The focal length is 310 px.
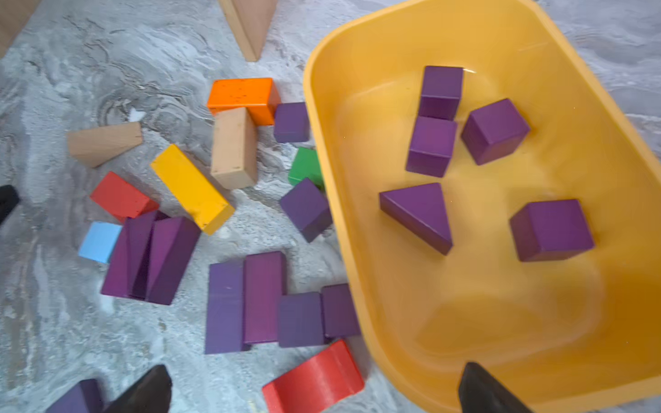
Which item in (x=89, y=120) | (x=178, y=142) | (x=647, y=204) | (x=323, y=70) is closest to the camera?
(x=647, y=204)

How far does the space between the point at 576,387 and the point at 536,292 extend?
2.85 inches

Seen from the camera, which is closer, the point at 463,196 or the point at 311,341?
the point at 311,341

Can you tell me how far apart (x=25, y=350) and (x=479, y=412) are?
1.119 feet

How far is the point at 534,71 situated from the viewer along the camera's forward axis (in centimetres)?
22.1

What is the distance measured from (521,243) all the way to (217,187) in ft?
0.787

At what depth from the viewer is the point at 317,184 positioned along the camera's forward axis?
0.802ft

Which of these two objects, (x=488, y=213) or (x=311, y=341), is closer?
(x=311, y=341)

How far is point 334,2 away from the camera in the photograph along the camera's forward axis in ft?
1.109

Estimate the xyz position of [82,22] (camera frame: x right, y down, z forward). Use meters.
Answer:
(-0.339, -0.235, 0.395)

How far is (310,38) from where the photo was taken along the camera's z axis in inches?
12.74

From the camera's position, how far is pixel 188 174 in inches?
10.41

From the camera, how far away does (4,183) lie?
311mm

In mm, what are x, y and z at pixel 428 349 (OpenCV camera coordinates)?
(63, 86, 203)

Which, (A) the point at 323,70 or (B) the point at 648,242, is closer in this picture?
(B) the point at 648,242

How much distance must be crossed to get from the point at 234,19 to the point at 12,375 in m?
0.342

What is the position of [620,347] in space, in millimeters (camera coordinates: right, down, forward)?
(150, 69, 170)

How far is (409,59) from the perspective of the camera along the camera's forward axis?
267mm

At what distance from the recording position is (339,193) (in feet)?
0.638

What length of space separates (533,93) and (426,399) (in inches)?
8.01

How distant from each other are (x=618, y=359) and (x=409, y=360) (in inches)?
3.98

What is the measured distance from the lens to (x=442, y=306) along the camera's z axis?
21.2cm

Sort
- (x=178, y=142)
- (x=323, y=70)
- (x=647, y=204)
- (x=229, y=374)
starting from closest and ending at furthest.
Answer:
(x=647, y=204)
(x=229, y=374)
(x=323, y=70)
(x=178, y=142)
